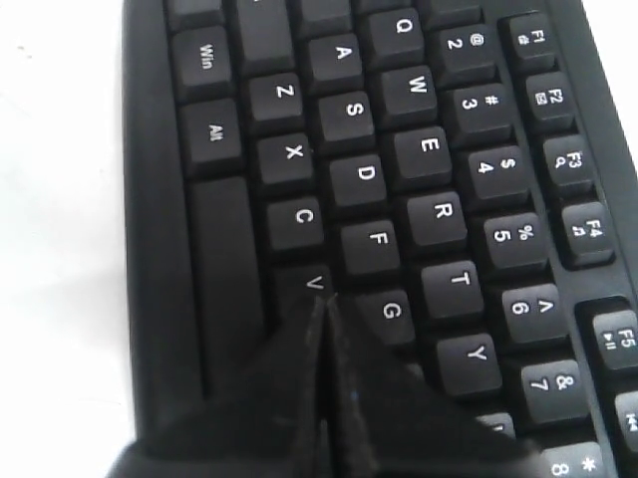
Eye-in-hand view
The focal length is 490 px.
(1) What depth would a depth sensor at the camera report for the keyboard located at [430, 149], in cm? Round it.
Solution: 14
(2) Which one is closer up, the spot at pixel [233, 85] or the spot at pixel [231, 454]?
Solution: spot at pixel [231, 454]
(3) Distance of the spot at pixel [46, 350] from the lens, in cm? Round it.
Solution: 15
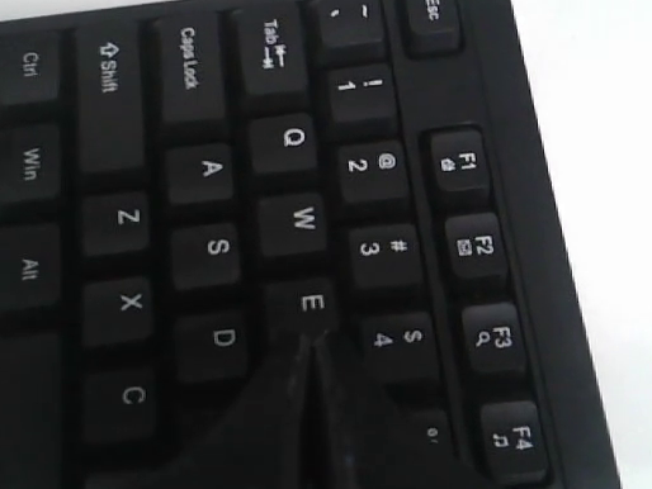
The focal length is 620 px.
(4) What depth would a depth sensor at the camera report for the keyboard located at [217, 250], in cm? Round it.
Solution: 13
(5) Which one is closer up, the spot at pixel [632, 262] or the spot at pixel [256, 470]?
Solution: spot at pixel [256, 470]
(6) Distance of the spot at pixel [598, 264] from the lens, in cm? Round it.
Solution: 15
